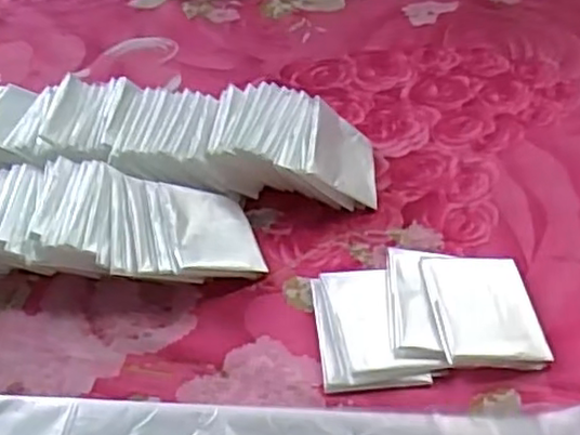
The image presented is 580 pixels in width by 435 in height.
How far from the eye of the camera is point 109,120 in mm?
558

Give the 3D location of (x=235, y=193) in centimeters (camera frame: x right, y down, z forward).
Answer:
(-4.2, -1.9, 54.8)

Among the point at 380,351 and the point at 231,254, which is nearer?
the point at 380,351

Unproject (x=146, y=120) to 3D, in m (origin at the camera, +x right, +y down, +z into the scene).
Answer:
(-0.112, -0.075, 0.560)

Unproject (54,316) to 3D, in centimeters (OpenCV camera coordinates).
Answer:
(-15.6, 6.5, 47.5)

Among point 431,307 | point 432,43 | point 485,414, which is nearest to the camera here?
point 485,414

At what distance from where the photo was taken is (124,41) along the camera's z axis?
0.750 m

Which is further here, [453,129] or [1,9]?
[1,9]

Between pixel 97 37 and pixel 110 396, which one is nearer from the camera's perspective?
pixel 110 396

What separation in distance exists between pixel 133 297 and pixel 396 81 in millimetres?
326

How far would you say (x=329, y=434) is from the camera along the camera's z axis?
395 mm

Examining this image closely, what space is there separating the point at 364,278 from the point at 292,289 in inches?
1.97

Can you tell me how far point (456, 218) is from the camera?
526 millimetres

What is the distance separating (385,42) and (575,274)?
13.05 inches

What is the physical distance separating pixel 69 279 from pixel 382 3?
1.538ft

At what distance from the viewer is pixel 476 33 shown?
2.344 ft

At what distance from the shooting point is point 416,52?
2.288ft

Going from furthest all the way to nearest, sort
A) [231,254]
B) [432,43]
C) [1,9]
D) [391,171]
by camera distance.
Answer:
[1,9]
[432,43]
[391,171]
[231,254]

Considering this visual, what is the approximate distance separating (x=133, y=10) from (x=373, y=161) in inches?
15.09

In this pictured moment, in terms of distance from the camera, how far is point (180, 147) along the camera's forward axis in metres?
0.540

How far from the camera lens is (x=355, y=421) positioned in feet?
1.315

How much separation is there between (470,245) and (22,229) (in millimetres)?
310

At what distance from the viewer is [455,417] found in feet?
1.302
